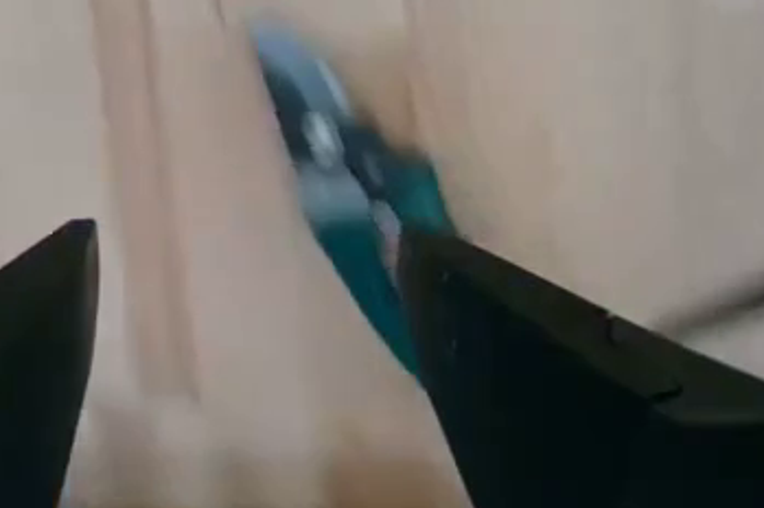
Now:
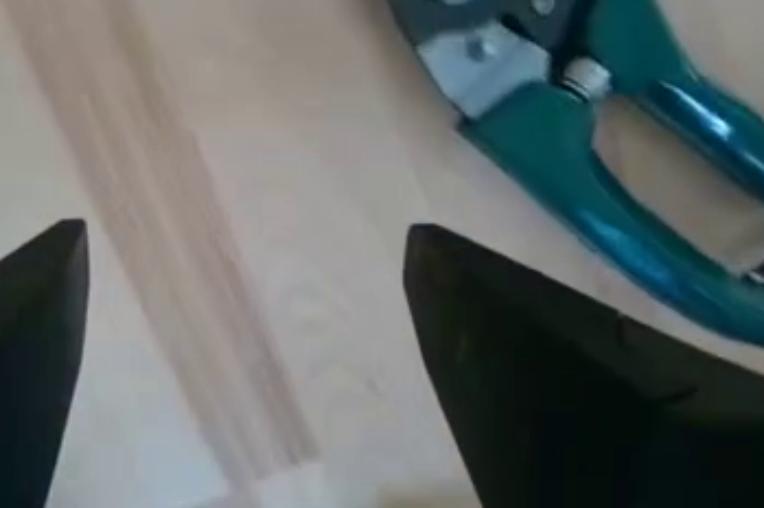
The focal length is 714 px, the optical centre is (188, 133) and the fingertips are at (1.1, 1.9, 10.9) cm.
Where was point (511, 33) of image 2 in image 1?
[348, 176]
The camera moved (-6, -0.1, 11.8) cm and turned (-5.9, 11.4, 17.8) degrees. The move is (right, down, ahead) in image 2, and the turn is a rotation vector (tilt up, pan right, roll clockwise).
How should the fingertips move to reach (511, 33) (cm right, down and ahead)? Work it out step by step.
In image 1: (348, 176)
Lens distortion: small
Without the rotation = (348, 176) rotated by (5.9, -11.4, -17.8) degrees = (200, 75)
Parallax in x = 200 - 511 = -311 px
Pixels from centre = 200 - 188 = 12 px
Depth = (focal length · move right - pixels from centre · move ahead) / parallax = (714 · (-6) - 12 · 11.8) / (-311) = (-4284 - 141.6) / (-311) = -4425.6 / (-311) = 14.2 cm
Right of the camera = (x - centre x) · depth / focal length = (511 - 188) · 14.2 / 714 = 6.4 cm
Down from the camera = (y - centre y) · depth / focal length = (33 - 133) · 14.2 / 714 = -2.0 cm
Offset = (right, down, depth) - fingertips = (6.4, -2.0, 14.2) - (1.1, 1.9, 10.9) = (5.3, -3.9, 3.3) cm
If I closed now, would that point be between the fingertips? no
